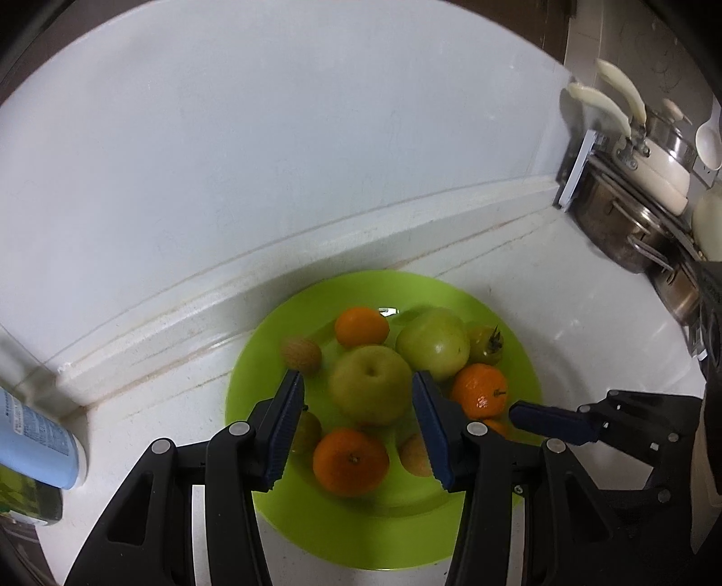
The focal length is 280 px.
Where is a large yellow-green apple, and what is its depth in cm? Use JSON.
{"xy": [369, 381], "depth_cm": 14.7}
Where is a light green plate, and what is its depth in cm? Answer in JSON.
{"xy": [404, 524], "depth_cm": 12.3}
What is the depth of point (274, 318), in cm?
19.9
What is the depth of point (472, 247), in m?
0.290
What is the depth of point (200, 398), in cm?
17.8
